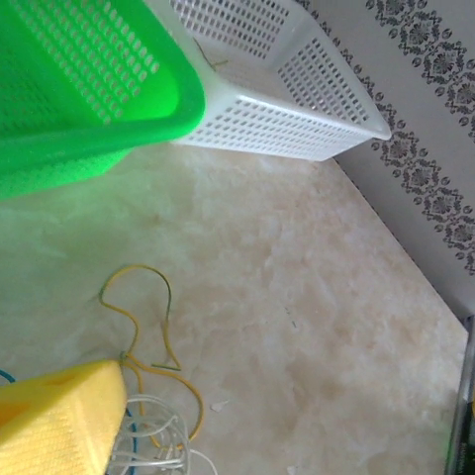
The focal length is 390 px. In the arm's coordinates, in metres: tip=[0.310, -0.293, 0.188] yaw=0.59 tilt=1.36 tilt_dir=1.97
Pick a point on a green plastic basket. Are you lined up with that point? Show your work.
Green plastic basket: pixel (90, 81)
Going straight down, the gripper lands: below the image
Error right in the image ≈ -0.109 m
Error up in the image ≈ 0.265 m
Image right, in the arm's axes = (cos(yaw), sin(yaw)) = (cos(0.59), sin(0.59)) = (0.831, 0.556)
Image up, in the arm's axes = (-sin(yaw), cos(yaw)) = (-0.556, 0.831)
Move = error right × image right + error up × image up = -0.109 × (0.831, 0.556) + 0.265 × (-0.556, 0.831) = (-0.238, 0.160) m
Target = tip + move = (0.310, -0.293) + (-0.238, 0.160) = (0.072, -0.133) m
Length of the move = √((-0.238)² + 0.160²) = 0.287 m
Lined up (within 0.02 m)? 0.287 ≥ 0.02, so no
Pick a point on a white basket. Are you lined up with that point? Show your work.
White basket: pixel (264, 101)
Going straight down, the gripper lands: below the image
Error right in the image ≈ 0.007 m
Error up in the image ≈ 0.269 m
Image right, in the arm's axes = (cos(yaw), sin(yaw)) = (cos(0.59), sin(0.59)) = (0.831, 0.556)
Image up, in the arm's axes = (-sin(yaw), cos(yaw)) = (-0.556, 0.831)
Move = error right × image right + error up × image up = 0.007 × (0.831, 0.556) + 0.269 × (-0.556, 0.831) = (-0.144, 0.227) m
Target = tip + move = (0.310, -0.293) + (-0.144, 0.227) = (0.166, -0.066) m
Length of the move = √((-0.144)² + 0.227²) = 0.269 m
Lined up (within 0.02 m)? 0.269 ≥ 0.02, so no
